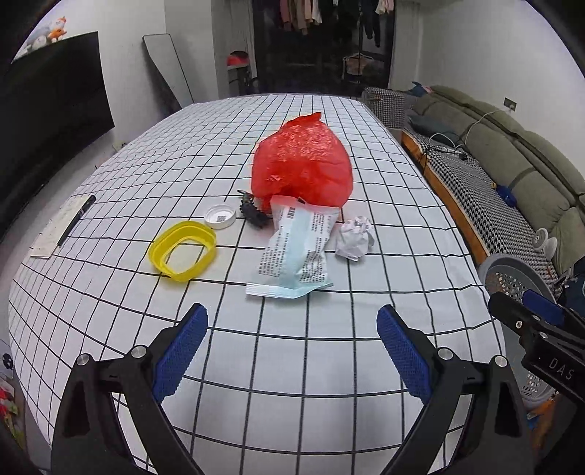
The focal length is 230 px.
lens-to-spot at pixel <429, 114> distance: 182.8 centimeters
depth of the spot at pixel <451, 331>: 16.0 centimeters
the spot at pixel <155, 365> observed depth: 6.1 centimeters
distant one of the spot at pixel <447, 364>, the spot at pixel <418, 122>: the spot at pixel <418, 122>
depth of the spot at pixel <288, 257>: 19.0 centimeters
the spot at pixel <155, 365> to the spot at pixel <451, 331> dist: 22.5 centimeters
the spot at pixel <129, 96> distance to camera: 115.4 centimeters
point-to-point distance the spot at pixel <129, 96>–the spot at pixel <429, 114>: 292.3 centimeters
